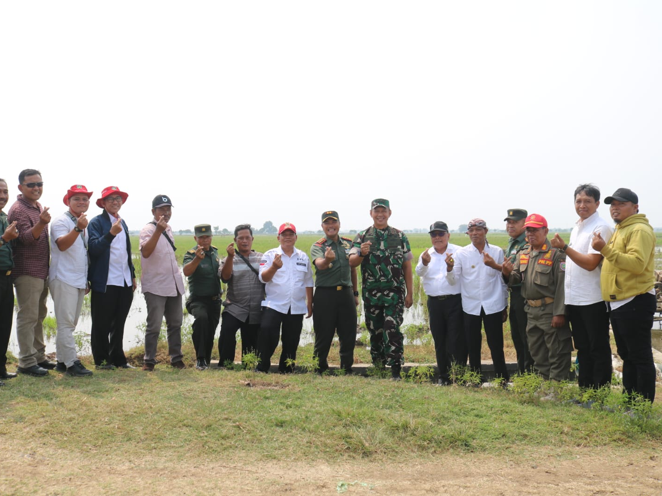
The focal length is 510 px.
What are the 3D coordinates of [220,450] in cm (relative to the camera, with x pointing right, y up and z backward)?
(-74, -136, -337)

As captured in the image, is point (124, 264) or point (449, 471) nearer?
point (449, 471)

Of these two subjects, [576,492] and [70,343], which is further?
[70,343]

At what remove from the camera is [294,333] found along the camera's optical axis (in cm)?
549

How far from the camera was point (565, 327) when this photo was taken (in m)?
4.64

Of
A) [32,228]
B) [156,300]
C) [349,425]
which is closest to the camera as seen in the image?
[349,425]

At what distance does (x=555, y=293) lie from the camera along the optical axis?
15.3 feet

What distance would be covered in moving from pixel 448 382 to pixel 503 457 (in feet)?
6.39

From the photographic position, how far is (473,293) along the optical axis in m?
5.23

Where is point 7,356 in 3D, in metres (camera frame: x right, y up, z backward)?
(-3.91, -1.31, -5.98)

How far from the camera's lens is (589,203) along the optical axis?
4.39 m

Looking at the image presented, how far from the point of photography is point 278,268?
5.32m

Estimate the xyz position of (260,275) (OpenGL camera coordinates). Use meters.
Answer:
(-0.78, -0.30, -5.52)

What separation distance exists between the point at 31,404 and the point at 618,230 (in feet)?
16.1

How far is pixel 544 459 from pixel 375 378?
212 cm

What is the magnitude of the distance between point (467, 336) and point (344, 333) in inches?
50.6

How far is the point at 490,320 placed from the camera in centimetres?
518

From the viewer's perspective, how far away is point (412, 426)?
363 cm

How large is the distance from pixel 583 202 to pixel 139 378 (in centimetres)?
434

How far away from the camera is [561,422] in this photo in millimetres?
3867

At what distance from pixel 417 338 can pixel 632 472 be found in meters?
6.27

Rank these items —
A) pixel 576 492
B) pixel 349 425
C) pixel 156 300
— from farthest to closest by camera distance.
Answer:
pixel 156 300
pixel 349 425
pixel 576 492

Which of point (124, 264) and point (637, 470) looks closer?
point (637, 470)
